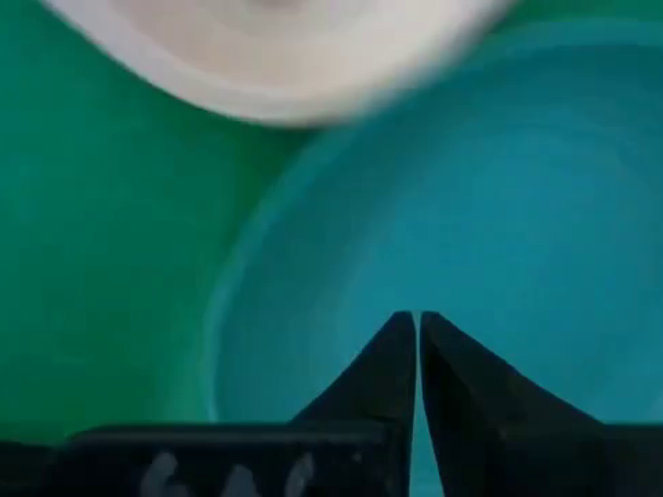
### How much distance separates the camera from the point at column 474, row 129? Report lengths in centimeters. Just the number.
18.9

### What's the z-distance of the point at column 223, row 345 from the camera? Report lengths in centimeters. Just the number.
20.5

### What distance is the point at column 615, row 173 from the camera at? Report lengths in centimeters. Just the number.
21.3

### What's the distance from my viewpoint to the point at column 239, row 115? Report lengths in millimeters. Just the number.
168

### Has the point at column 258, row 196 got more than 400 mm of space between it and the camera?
No.

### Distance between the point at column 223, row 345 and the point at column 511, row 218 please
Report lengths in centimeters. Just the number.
14.8

